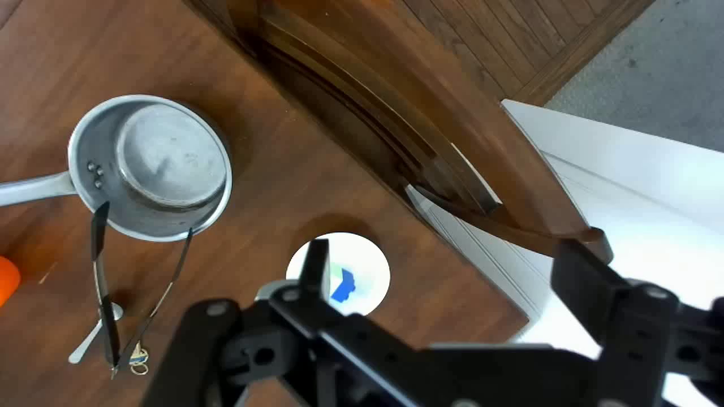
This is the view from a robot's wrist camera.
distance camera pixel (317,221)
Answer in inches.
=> 22.0 inches
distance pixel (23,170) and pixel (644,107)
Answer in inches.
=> 67.9 inches
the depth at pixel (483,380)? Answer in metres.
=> 0.086 metres
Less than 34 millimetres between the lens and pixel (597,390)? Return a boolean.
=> false
